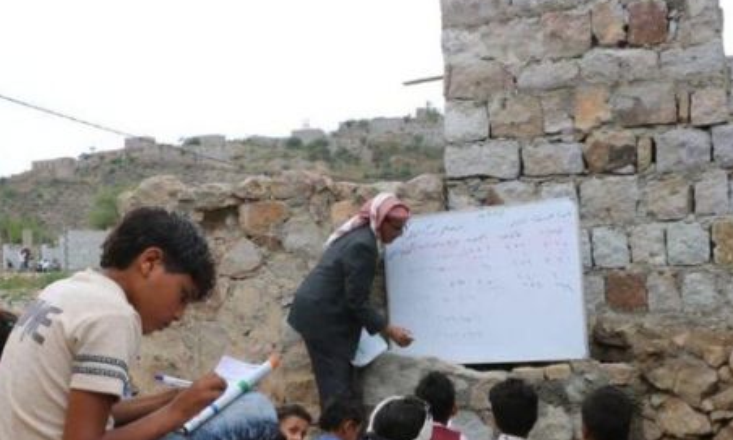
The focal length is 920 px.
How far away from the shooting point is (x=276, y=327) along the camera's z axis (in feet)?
19.3

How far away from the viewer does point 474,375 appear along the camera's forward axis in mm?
5154

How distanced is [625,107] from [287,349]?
259 centimetres

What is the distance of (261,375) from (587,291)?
3.74 metres

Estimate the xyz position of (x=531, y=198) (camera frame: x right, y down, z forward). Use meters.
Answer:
(1.06, -0.13, 5.93)

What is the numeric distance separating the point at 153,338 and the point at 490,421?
2284mm

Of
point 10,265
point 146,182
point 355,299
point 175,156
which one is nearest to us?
point 355,299

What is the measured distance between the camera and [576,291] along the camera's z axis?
5.24 m

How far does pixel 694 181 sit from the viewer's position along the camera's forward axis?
18.1 feet

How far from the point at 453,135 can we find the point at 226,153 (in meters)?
40.1

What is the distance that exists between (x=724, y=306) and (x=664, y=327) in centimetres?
36

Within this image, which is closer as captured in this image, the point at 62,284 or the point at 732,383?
the point at 62,284

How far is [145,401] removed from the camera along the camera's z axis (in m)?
2.50

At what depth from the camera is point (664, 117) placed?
18.5 ft

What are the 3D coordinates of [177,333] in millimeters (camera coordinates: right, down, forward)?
(-1232, 740, 6005)

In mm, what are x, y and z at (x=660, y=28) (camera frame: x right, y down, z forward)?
(1792, -1164, 5649)

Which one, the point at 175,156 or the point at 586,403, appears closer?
the point at 586,403

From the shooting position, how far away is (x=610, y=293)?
18.7 ft

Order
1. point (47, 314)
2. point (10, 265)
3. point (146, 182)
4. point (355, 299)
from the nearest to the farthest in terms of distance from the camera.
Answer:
point (47, 314) < point (355, 299) < point (146, 182) < point (10, 265)

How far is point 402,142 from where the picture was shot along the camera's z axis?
42759 millimetres

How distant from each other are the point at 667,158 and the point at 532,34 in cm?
118

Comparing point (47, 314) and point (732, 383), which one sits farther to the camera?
point (732, 383)

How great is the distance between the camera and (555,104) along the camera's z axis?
19.4 ft
